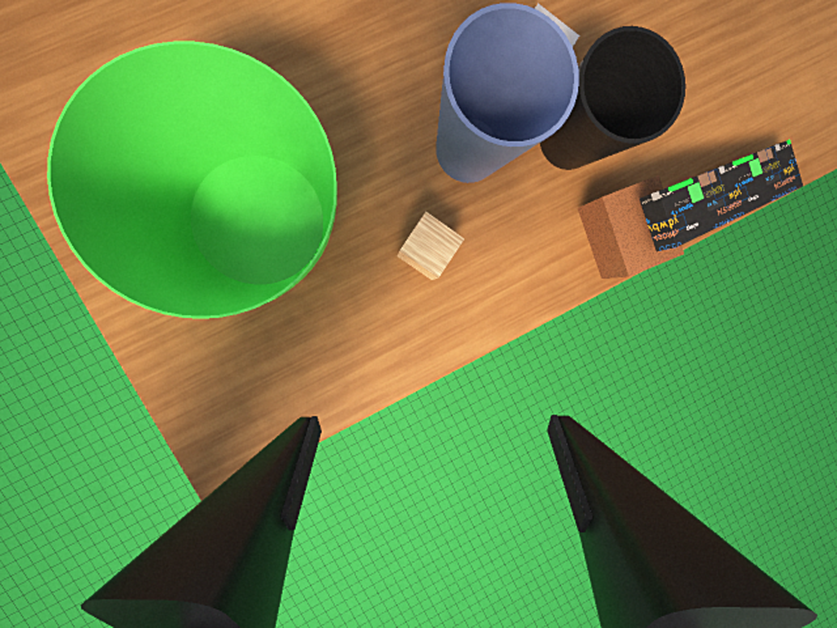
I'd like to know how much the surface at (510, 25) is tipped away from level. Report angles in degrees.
83°.
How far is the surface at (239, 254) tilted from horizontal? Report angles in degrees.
0°.
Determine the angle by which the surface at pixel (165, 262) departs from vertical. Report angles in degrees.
13°.
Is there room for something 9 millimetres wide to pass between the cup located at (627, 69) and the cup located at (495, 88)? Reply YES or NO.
YES.
